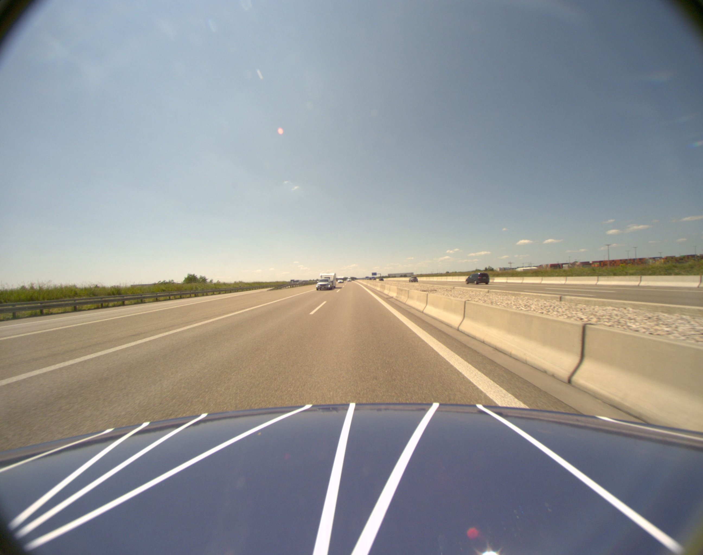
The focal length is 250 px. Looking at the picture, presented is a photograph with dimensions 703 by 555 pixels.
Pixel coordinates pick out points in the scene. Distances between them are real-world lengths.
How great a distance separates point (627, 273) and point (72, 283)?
51.0 metres

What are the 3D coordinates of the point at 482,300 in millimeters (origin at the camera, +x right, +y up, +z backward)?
(4612, -705, -8779)

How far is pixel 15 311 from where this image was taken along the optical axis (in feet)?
46.2

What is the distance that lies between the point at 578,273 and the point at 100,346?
134 feet

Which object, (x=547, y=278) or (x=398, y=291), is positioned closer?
(x=398, y=291)

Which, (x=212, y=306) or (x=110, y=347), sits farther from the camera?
(x=212, y=306)

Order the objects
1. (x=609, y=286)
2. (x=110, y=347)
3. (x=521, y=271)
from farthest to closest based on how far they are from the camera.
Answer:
(x=521, y=271) > (x=609, y=286) > (x=110, y=347)

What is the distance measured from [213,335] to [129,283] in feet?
93.3

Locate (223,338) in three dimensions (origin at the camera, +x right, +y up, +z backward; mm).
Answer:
(-3766, -1704, -7183)

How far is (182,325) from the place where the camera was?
9498 millimetres

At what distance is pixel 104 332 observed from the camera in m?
8.72

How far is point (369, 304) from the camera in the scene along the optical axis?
15089 millimetres

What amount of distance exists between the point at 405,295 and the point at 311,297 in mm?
9770

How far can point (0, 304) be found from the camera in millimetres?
15566

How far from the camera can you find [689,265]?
65.8 feet

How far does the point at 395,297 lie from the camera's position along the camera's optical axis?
56.5 ft

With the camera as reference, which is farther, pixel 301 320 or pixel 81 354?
pixel 301 320

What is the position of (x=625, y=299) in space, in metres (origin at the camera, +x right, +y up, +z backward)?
(14.08, -1.00, -12.77)

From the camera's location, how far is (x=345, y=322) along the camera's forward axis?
9.30 meters

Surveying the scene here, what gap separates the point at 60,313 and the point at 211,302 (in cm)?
887

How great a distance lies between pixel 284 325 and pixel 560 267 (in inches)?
1532

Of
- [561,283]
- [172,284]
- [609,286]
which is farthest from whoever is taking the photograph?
[172,284]

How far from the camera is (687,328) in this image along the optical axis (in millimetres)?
3777
